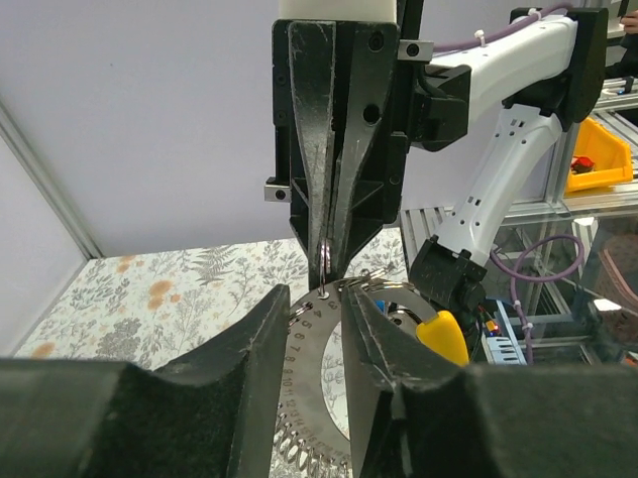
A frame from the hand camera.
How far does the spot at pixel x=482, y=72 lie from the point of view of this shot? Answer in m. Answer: 0.340
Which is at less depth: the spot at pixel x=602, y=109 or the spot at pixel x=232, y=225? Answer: spot at pixel x=232, y=225
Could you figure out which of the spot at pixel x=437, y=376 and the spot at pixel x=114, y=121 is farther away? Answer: spot at pixel x=114, y=121
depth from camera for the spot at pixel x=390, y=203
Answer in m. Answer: 0.216
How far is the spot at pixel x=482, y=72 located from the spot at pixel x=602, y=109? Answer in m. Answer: 0.979
